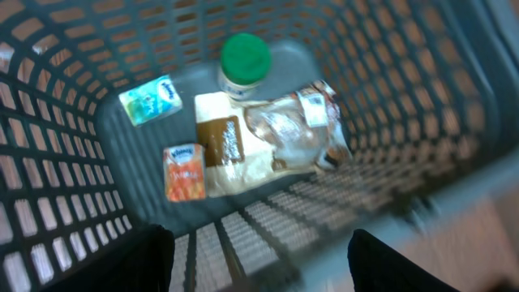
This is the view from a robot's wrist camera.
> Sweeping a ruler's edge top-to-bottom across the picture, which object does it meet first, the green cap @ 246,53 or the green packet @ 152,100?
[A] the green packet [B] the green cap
B
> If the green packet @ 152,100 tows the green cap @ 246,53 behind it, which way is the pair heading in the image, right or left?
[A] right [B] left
B
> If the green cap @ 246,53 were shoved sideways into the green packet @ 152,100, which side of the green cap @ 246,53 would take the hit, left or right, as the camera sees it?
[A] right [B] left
B
